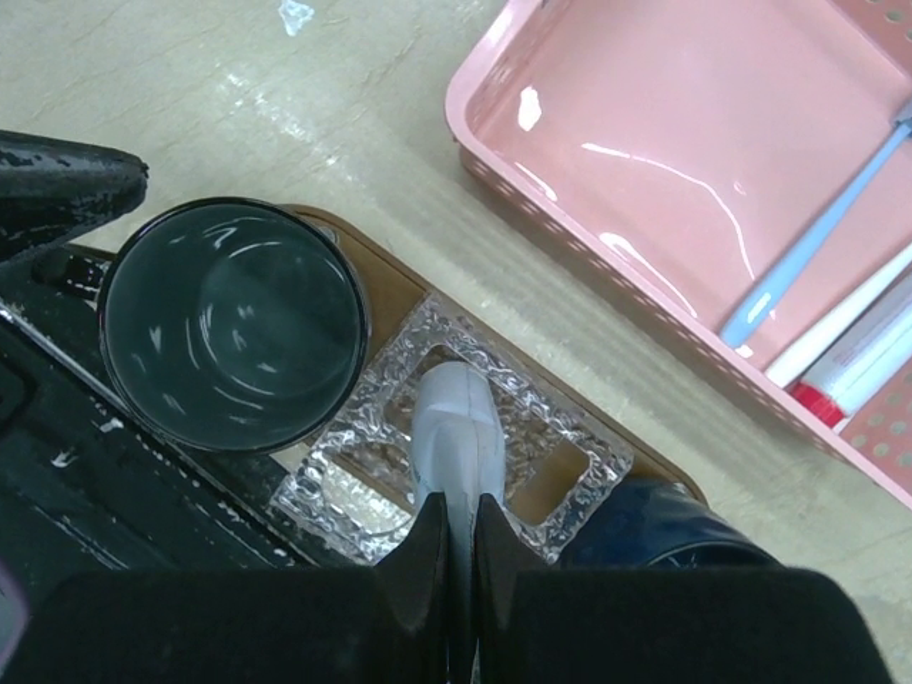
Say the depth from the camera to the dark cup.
Approximately 28.7cm.

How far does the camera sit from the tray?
Approximately 30.3cm.

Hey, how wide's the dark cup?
Approximately 8.9cm.

